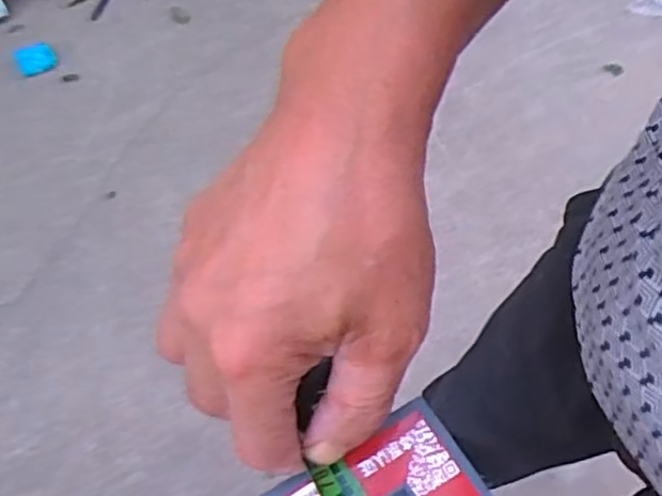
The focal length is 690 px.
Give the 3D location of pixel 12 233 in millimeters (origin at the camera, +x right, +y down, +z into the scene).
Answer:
(-624, -29, 1367)

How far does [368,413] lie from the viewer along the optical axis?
0.842ft

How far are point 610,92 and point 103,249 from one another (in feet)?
3.936

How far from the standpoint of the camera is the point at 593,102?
1626 mm

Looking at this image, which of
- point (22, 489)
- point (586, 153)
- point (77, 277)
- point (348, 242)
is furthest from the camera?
point (586, 153)

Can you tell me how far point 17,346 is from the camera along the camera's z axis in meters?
1.248

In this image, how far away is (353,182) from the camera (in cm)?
22.0

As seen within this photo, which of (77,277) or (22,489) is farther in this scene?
(77,277)

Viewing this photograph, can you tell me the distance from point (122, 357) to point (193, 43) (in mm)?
788

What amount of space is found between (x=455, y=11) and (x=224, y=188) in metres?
0.099

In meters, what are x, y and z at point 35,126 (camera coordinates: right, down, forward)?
(-0.640, -0.264, 1.512)

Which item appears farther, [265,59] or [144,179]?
[265,59]

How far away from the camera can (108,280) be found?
4.346 ft

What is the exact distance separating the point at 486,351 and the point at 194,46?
121.2 cm

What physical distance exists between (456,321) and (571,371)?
34.47 inches

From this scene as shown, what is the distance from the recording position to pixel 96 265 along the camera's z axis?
134.0 cm

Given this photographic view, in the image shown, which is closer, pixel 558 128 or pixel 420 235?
pixel 420 235

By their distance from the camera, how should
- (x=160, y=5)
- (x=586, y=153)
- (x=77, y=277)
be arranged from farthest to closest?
(x=160, y=5)
(x=586, y=153)
(x=77, y=277)

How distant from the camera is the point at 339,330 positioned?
0.229 meters

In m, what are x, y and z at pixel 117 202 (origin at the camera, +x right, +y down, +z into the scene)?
(-0.433, -0.093, 1.415)

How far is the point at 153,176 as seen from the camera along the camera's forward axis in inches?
57.32

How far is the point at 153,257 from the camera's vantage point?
135.7 centimetres

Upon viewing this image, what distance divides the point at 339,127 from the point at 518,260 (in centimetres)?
122.5
